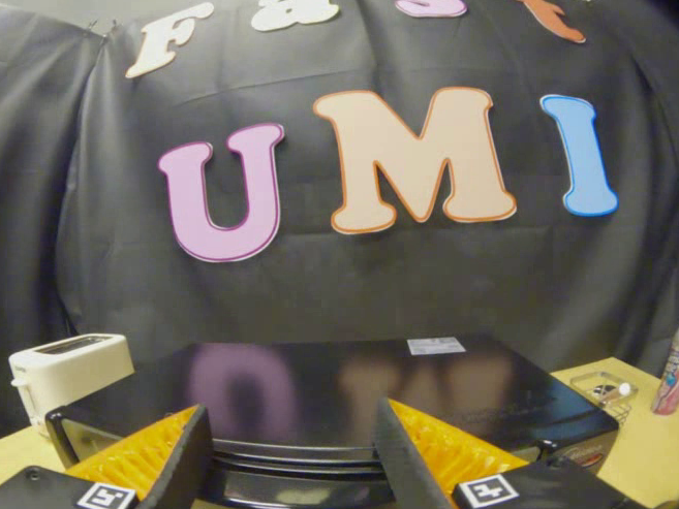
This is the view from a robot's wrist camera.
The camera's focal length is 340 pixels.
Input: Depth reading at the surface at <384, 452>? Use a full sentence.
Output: The distance between the lens and the surface at <384, 452> is 11.5 centimeters.
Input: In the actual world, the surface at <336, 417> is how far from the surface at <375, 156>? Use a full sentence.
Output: The distance of the surface at <336, 417> from the surface at <375, 156> is about 53.5 centimeters.
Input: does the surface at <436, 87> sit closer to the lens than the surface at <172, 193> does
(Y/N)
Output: Y
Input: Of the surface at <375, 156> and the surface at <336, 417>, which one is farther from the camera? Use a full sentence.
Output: Of the two, the surface at <336, 417> and the surface at <375, 156>, the farther is the surface at <375, 156>.
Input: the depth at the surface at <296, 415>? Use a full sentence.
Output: From the lens, the surface at <296, 415> is about 16.3 centimeters away.
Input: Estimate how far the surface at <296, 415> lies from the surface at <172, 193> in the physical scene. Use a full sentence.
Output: The Euclidean distance from the surface at <172, 193> to the surface at <296, 415> measures 67.0 centimeters.
